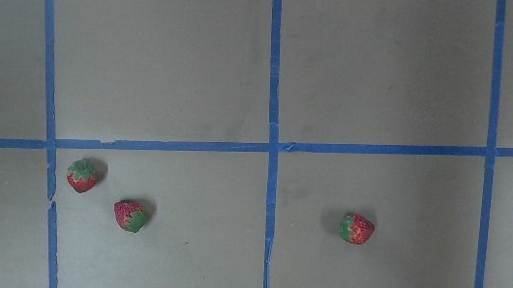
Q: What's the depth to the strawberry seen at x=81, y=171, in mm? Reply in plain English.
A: The strawberry seen at x=81, y=171 appears at a camera distance of 467 mm.
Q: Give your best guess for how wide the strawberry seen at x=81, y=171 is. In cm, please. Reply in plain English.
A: The breadth of the strawberry seen at x=81, y=171 is about 3.1 cm.
